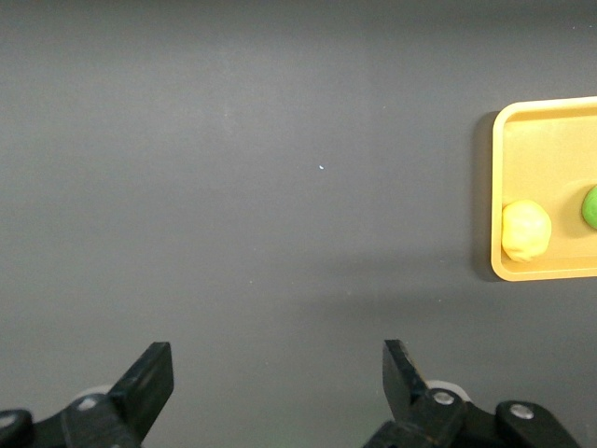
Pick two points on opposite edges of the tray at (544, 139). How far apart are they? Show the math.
Real size: about 26.4 cm
Opposite edges: (543, 101), (543, 278)
Apparent size = 278 - 101 = 177 px
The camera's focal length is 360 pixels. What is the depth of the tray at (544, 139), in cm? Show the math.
Depth = focal length * real size / apparent size = 360 * 26.4 / 177 = 53.7 cm
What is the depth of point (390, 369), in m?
0.136
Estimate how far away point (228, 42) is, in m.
0.531
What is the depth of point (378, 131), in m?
0.547
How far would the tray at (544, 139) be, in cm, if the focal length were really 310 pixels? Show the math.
Depth = focal length * real size / apparent size = 310 * 26.4 / 177 = 46.2 cm
